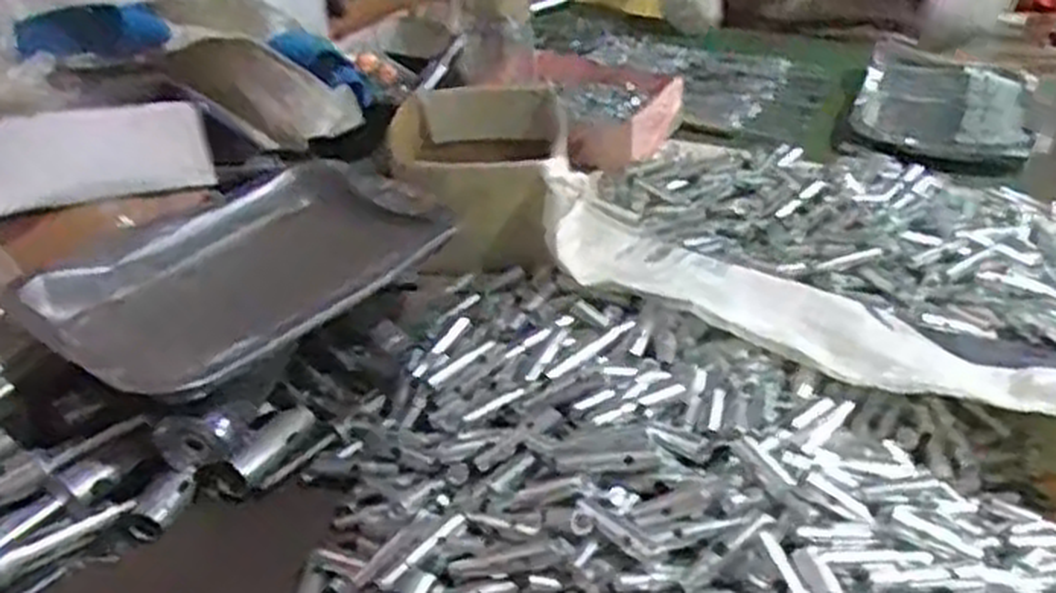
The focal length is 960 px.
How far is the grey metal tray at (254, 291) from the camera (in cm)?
59.8
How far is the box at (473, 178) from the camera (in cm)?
79.5
